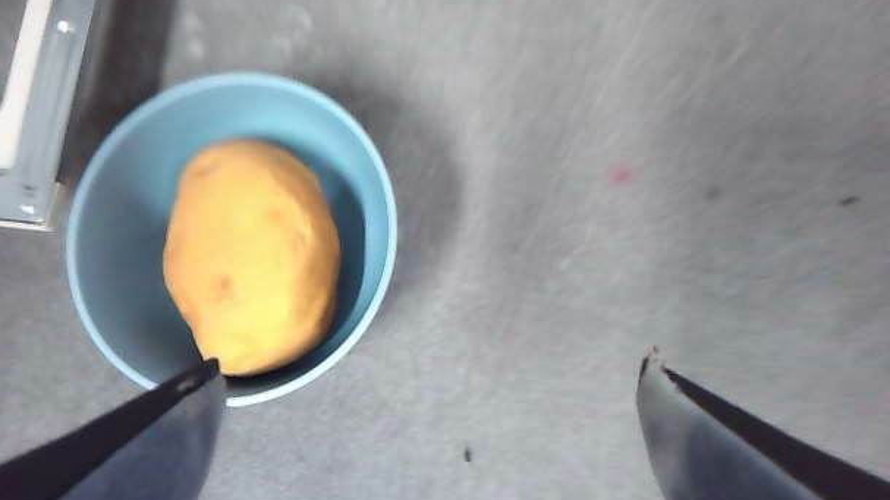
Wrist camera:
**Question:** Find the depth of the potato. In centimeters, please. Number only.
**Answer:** 23.4

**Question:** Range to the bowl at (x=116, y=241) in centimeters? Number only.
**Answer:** 26.1

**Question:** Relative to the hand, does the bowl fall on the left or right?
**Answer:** left

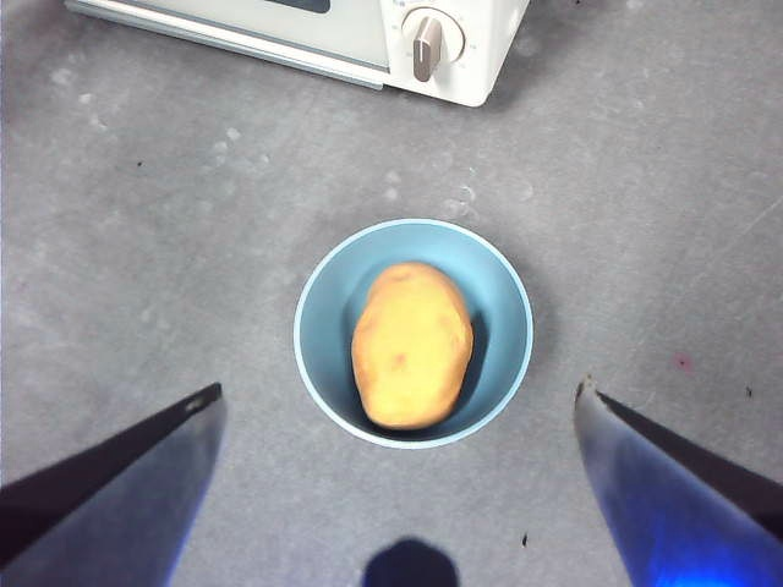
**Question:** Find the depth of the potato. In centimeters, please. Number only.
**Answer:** 27.3

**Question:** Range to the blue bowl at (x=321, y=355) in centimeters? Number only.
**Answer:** 29.5

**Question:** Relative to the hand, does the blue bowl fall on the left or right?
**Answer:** left

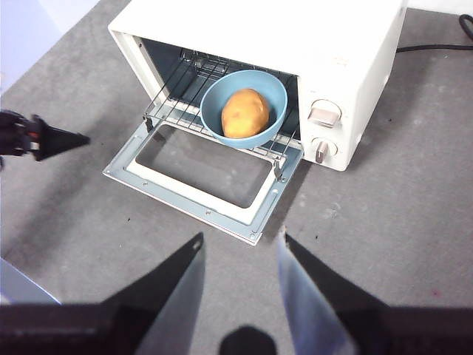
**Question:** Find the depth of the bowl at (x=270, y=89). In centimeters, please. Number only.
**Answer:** 46.5

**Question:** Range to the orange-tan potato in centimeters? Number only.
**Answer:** 45.4

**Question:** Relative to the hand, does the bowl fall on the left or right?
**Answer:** right

